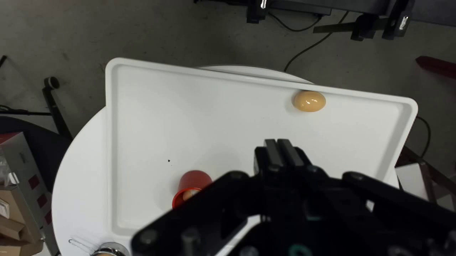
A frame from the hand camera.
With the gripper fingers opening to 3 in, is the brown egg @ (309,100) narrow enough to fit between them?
yes
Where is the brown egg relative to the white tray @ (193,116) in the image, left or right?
right
